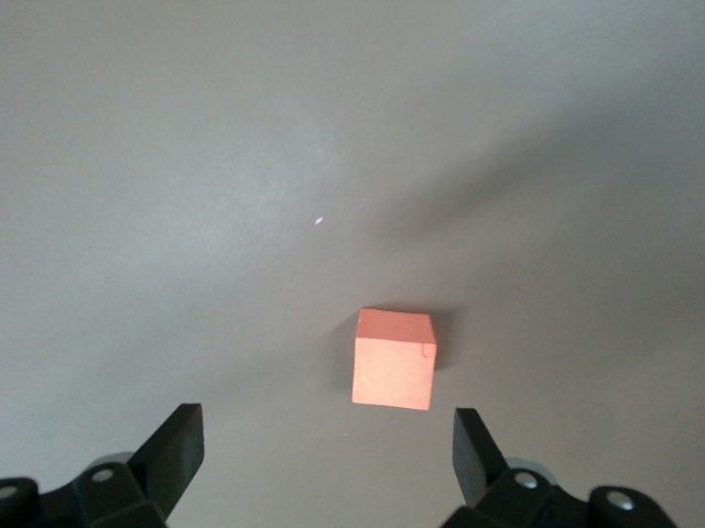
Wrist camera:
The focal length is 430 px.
Planning a pinch grasp: is the orange-red cube at pixel <394, 343> narrower than the 0.029 m finger gap?
No.
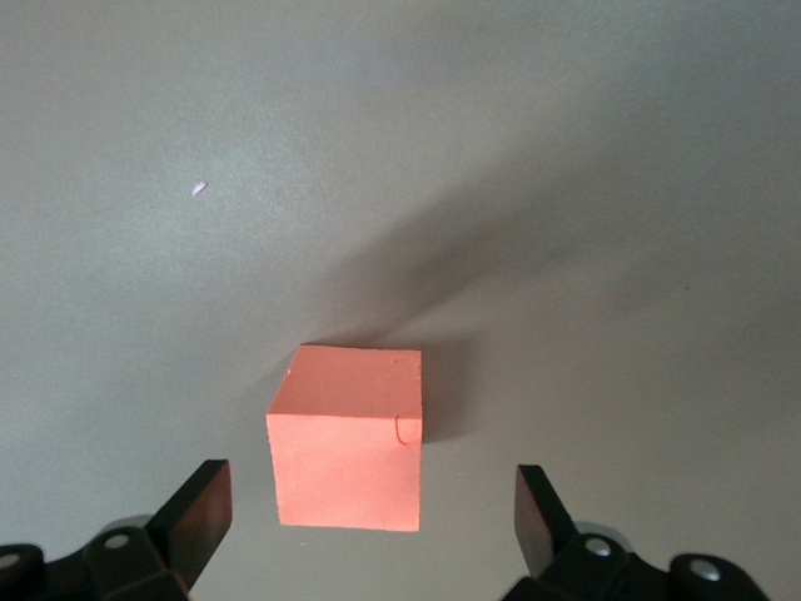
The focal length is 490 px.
Planning a pinch grasp: is the red block at pixel <346, 410> narrower than the 0.1 m finger gap?
Yes.
